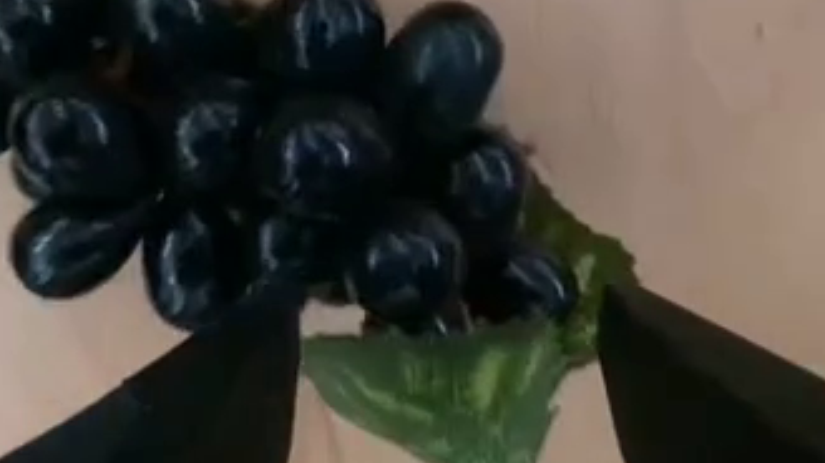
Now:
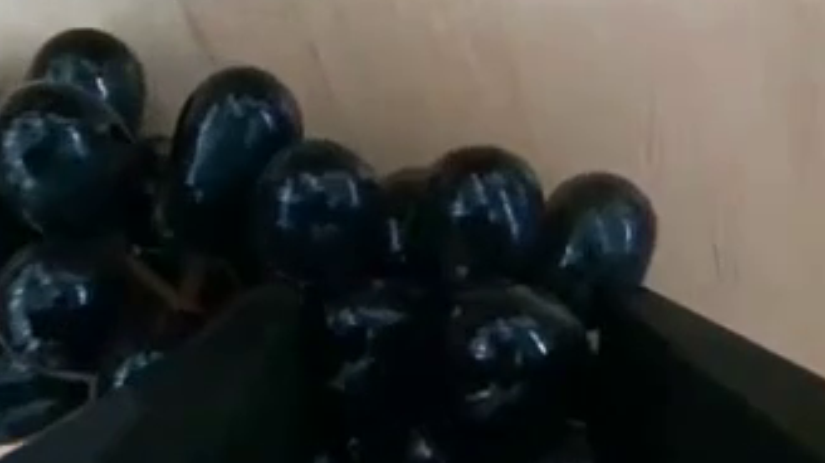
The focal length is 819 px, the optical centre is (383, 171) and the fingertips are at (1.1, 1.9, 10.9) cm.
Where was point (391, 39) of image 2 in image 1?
out of view
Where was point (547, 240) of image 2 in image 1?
[386, 55]
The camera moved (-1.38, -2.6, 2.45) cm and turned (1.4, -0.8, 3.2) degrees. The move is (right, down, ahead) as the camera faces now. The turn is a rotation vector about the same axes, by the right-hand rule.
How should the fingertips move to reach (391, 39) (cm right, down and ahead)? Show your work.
Match in image 1: out of view, so can't triangulate
Depth by eye ~ 13.0 cm
Right of the camera = (x - centre x) * depth / focal length = (391 - 383) * 13.0 / 819 = 0.1 cm
Down from the camera = (y - centre y) * depth / focal length = (39 - 171) * 13.0 / 819 = -2.1 cm
From the fingertips = (right, down, depth) - fingertips = (0.1, -2.1, 13.0) - (1.1, 1.9, 10.9) = (-1.0, -4.0, 2.1) cm
Would the fingertips close on that exact spot? no
